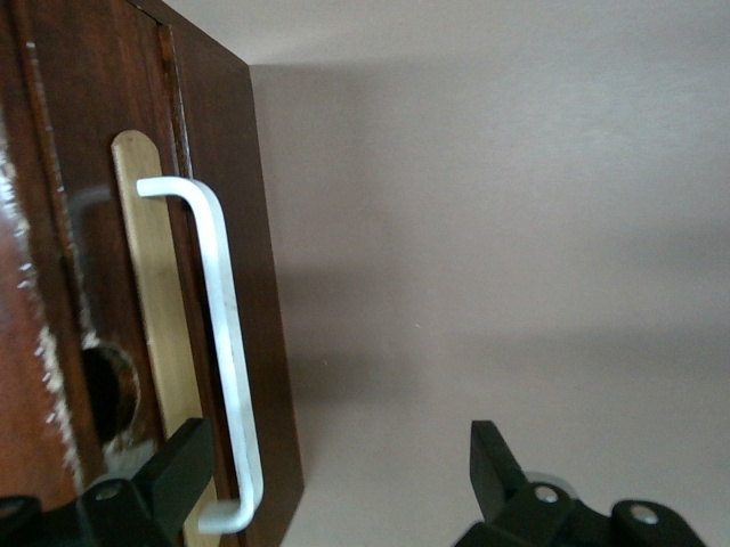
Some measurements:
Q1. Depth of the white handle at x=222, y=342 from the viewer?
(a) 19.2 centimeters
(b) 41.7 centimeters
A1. (a) 19.2 centimeters

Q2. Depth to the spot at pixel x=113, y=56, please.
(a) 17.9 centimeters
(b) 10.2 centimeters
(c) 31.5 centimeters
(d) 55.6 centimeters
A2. (a) 17.9 centimeters

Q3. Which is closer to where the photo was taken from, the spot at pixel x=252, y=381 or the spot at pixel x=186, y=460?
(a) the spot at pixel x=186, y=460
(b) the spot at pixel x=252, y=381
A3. (a) the spot at pixel x=186, y=460

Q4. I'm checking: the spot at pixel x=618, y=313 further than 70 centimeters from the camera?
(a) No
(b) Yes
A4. (a) No

